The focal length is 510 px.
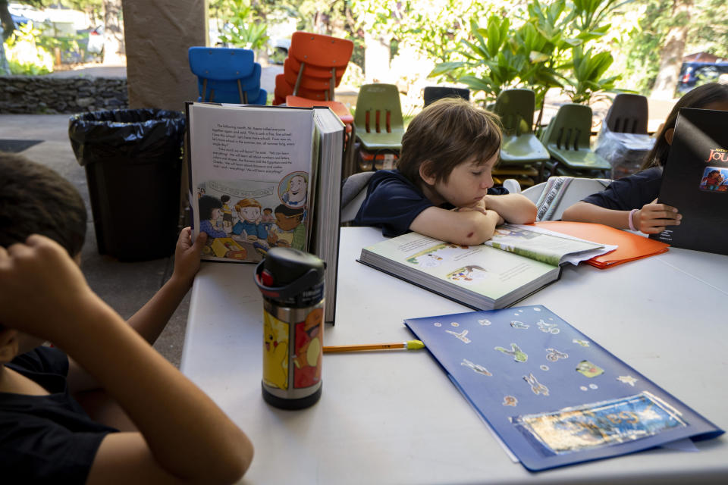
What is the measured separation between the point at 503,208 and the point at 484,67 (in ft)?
14.0

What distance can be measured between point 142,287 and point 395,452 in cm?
242

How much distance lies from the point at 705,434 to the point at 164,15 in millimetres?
3582

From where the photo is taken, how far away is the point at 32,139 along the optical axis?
6.28m

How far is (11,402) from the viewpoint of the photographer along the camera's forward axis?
0.58 m

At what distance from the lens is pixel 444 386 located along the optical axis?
29.6 inches

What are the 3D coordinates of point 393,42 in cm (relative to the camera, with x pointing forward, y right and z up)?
(1438, 82, 565)

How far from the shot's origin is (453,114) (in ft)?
4.88

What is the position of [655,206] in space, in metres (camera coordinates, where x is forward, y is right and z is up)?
(1.48, 0.84, 0.10)

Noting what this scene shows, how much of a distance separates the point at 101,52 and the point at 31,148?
1153 cm

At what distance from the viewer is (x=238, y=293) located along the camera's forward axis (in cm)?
100

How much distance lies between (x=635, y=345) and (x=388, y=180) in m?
0.85

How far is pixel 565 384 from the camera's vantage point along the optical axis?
76cm

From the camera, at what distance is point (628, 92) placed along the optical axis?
14.8ft

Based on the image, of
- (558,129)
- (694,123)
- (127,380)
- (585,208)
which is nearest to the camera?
(127,380)

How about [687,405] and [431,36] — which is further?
[431,36]

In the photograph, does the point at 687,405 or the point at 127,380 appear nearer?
the point at 127,380

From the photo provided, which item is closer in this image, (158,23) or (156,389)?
(156,389)

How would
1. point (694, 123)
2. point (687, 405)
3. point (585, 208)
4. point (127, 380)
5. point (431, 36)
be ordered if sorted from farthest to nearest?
point (431, 36)
point (585, 208)
point (694, 123)
point (687, 405)
point (127, 380)

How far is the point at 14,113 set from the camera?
855 cm

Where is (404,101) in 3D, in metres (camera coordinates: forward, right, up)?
(8.56, 0.68, 2.37)

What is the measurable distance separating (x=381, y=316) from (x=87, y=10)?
22011mm

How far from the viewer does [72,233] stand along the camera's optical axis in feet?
2.06
